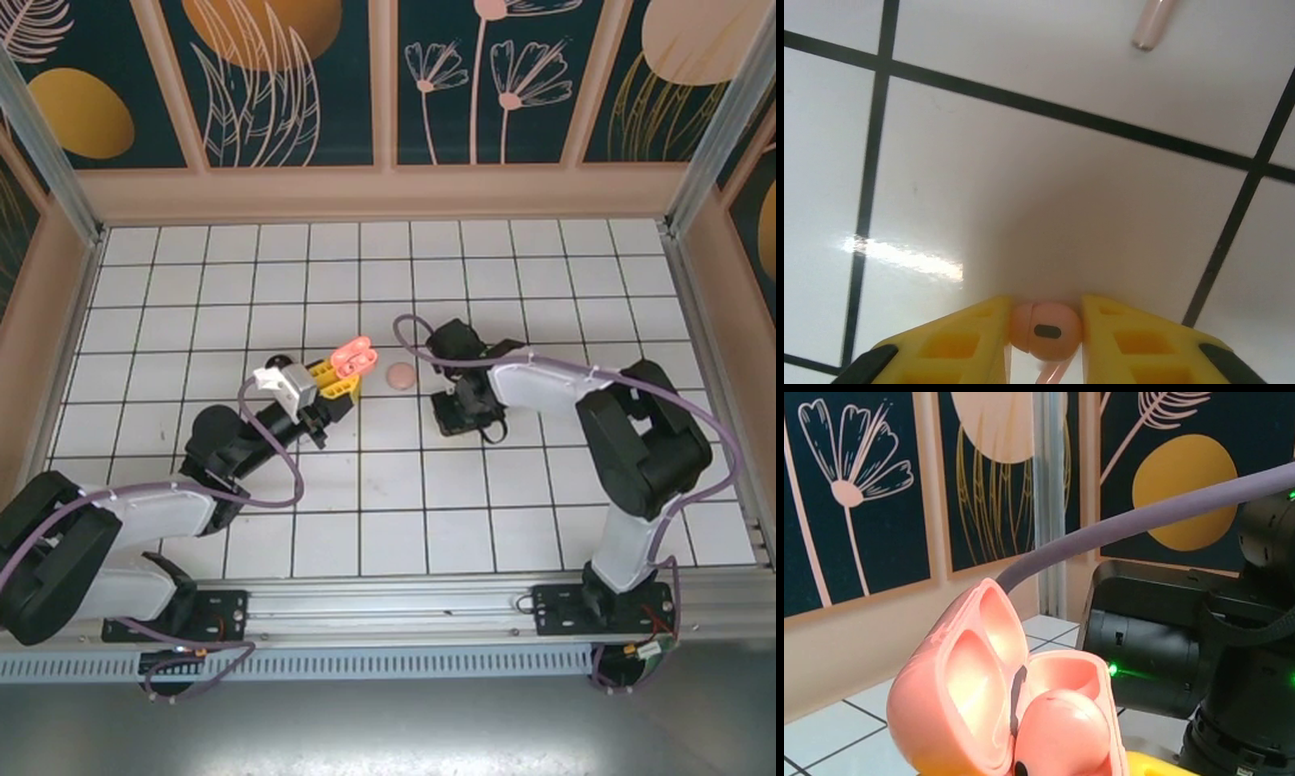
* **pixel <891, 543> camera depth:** 656 mm
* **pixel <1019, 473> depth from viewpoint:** 839 mm
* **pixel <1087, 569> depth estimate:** 886 mm
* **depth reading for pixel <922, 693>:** 63 mm
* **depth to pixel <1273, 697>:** 208 mm
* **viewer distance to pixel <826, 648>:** 599 mm
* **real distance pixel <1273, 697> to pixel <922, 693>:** 193 mm
